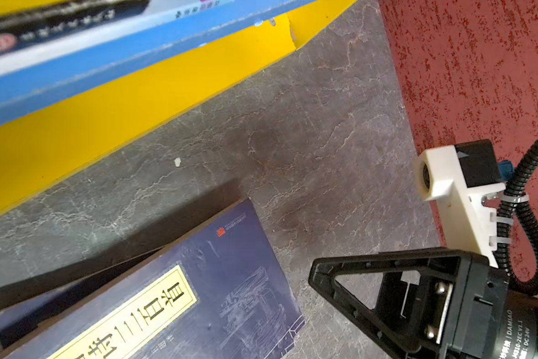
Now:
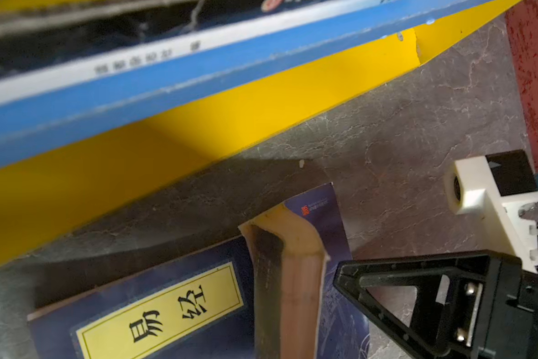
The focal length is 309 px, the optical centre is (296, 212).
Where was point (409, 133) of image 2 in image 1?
[292, 117]
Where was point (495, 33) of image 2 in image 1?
[369, 12]
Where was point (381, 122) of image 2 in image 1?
[262, 109]
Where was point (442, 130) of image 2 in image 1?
[325, 111]
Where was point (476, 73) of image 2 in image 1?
[354, 52]
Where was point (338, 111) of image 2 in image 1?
[213, 103]
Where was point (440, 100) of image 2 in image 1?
[321, 82]
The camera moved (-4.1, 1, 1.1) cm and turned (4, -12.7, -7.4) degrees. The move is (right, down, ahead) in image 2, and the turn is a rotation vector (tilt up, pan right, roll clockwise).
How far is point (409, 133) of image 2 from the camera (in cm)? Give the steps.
Match in image 1: (292, 117)
Lens distortion: small, but non-square pixels can throw off triangulation
Estimated depth: about 35.0 cm
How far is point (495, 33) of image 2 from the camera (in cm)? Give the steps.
Match in image 1: (369, 12)
Lens distortion: small, but non-square pixels can throw off triangulation
Estimated depth: about 49.5 cm
